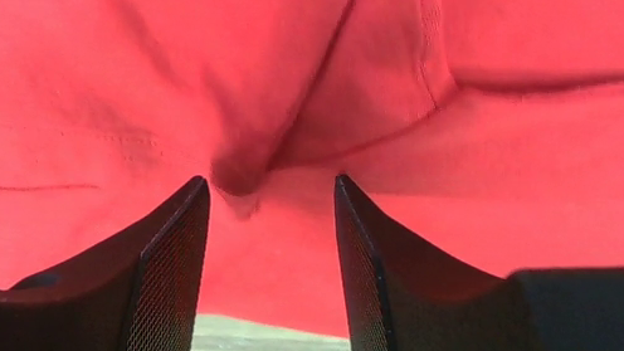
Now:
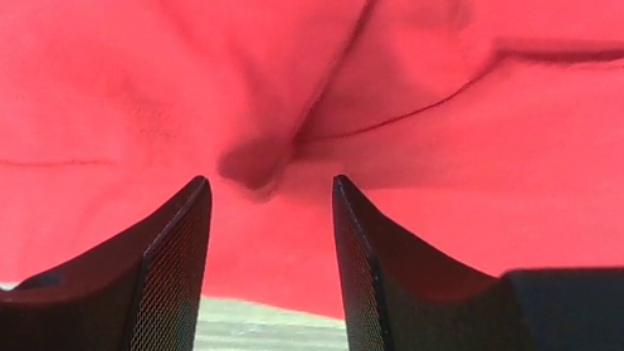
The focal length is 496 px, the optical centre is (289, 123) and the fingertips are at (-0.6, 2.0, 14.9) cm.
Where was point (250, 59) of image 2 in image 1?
[226, 89]
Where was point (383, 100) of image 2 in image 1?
[351, 127]
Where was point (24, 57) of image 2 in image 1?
[10, 88]
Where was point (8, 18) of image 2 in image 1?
out of view
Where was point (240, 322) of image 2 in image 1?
[228, 336]
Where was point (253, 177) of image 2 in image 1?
[234, 198]
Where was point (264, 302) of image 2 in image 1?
[249, 318]
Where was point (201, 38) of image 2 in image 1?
[179, 71]
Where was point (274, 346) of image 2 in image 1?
out of view
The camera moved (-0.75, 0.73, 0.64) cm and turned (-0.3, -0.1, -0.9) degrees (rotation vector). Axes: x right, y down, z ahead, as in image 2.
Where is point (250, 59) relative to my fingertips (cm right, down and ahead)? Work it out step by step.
Same point in image 1: (226, 89)
Lens distortion: small
With the camera's turn undone = (226, 89) rotated by (0.3, 0.1, 0.9) degrees = (227, 85)
Shift in y = 85 - 59 = 26 px
Pixels from centre = 85 - 123 = -38 px
Depth = (focal length · move down - pixels from centre · move ahead) / shift = (496 · 0.73 - (-38) · 0.64) / 26 = (362.08 - (-24.32)) / 26 = 386.4 / 26 = 14.9 cm
Right of the camera = (x - centre x) · depth / focal length = (250 - 289) · 14.9 / 496 = -1.2 cm
Down from the camera = (y - centre y) · depth / focal length = (59 - 123) · 14.9 / 496 = -1.9 cm
Offset = (right, down, depth) - fingertips = (-1.2, -1.9, 14.9) - (-0.6, 2.0, 14.9) = (-0.6, -3.9, 0.0) cm
Is that point where the fingertips would close? no
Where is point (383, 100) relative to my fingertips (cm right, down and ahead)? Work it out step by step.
Same point in image 1: (351, 127)
Lens distortion: small
With the camera's turn undone = (351, 127) rotated by (0.3, 0.1, 0.9) degrees = (352, 125)
Shift in x = 352 - 383 = -31 px
Pixels from centre = 352 - 289 = 63 px
Depth = (focal length · move right - pixels from centre · move ahead) / shift = (496 · (-0.75) - 63 · 0.64) / (-31) = (-372 - 40.32) / (-31) = -412.32 / (-31) = 13.3 cm
Right of the camera = (x - centre x) · depth / focal length = (383 - 289) · 13.3 / 496 = 2.5 cm
Down from the camera = (y - centre y) · depth / focal length = (100 - 123) · 13.3 / 496 = -0.6 cm
Offset = (right, down, depth) - fingertips = (2.5, -0.6, 13.3) - (-0.6, 2.0, 14.9) = (3.1, -2.6, -1.6) cm
Is that point where the fingertips would close? no
